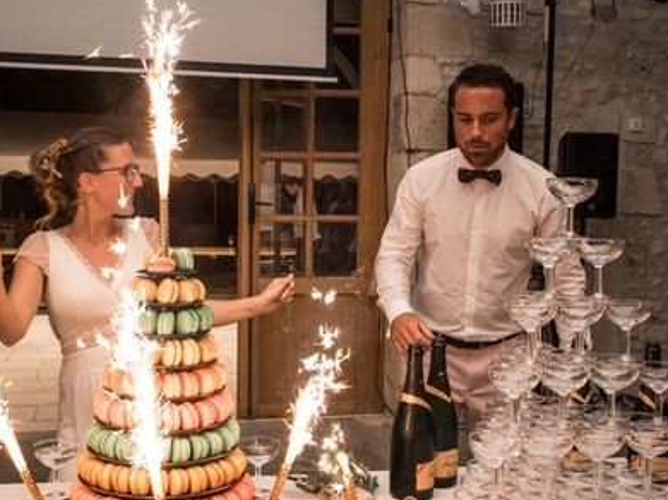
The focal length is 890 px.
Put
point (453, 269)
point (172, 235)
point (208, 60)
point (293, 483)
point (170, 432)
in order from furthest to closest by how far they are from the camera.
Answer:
point (172, 235) → point (208, 60) → point (453, 269) → point (293, 483) → point (170, 432)

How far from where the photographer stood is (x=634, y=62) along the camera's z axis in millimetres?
5719

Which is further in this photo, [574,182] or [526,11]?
[526,11]

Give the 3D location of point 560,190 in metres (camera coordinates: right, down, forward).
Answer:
(0.54, -0.14, 2.19)

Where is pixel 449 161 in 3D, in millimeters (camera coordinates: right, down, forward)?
(423, -324, 3333)

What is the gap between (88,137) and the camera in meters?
2.57

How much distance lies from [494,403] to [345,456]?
59 centimetres

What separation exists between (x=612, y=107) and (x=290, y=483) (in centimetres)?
426

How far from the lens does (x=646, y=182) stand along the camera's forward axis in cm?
573

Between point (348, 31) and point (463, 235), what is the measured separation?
262cm

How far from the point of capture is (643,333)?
5.82 meters

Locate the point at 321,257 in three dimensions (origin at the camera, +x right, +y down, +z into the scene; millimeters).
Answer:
(-82, 48, 5567)

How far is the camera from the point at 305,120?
5.50m

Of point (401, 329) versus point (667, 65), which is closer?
point (401, 329)

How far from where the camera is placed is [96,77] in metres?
16.2

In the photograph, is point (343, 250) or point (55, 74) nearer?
point (343, 250)

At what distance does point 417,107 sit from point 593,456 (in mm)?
3720

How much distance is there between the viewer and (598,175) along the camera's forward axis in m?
5.35

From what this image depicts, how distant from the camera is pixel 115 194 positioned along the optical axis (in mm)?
2542

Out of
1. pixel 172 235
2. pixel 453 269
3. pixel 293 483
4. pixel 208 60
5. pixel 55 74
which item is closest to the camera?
pixel 293 483

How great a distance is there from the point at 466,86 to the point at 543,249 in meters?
0.98

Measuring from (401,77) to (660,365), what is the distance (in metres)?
3.61

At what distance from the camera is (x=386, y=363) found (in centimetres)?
555
